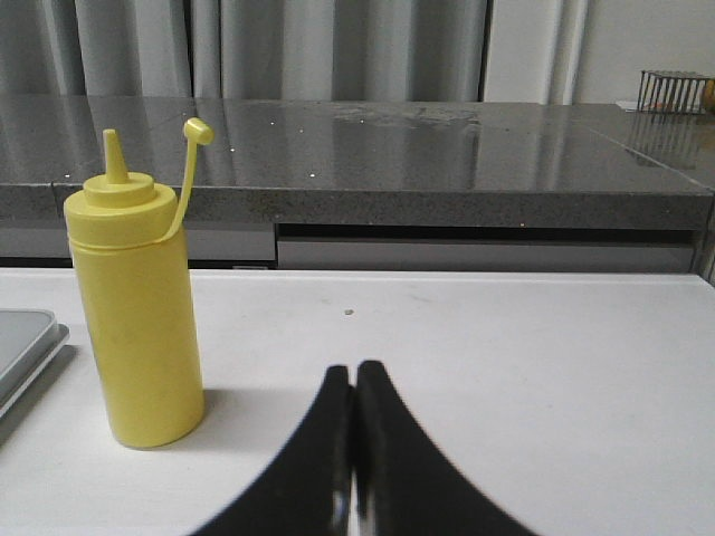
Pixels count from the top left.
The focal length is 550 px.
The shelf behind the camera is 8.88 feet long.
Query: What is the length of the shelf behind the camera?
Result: The shelf behind the camera is 8.88 feet long.
Query: Distance between end-effector fingertips and the bottle at (135, 319)?
Result: It measures 24.4 cm.
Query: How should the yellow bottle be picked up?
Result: Grip its body gently, without squeezing hard.
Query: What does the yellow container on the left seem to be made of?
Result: Plastic
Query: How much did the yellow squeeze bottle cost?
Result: Can't tell from the photo.
